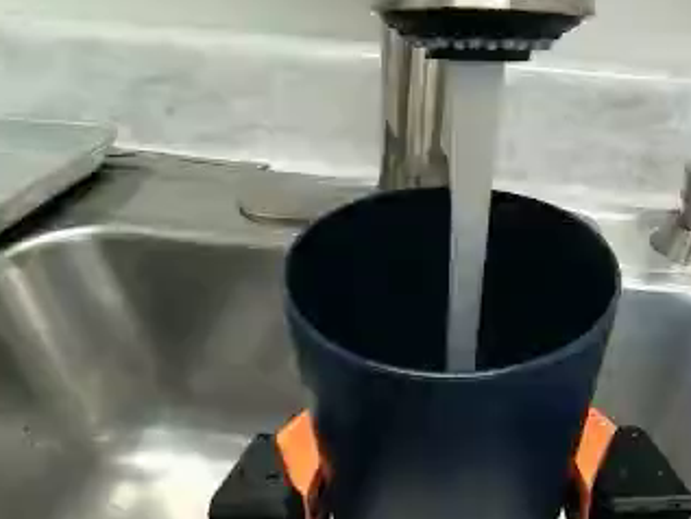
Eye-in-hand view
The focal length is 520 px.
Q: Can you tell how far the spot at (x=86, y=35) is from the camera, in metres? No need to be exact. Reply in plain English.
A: From where the picture was taken, the spot at (x=86, y=35) is about 0.48 m away.
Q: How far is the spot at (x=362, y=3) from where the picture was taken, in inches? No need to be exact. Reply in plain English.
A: The distance from the camera to the spot at (x=362, y=3) is 17 in.
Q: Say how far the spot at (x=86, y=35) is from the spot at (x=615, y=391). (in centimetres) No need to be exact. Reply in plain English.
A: The distance of the spot at (x=86, y=35) from the spot at (x=615, y=391) is about 50 cm.
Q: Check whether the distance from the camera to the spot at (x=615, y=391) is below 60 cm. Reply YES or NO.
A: YES
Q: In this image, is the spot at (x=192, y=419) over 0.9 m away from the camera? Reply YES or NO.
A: NO
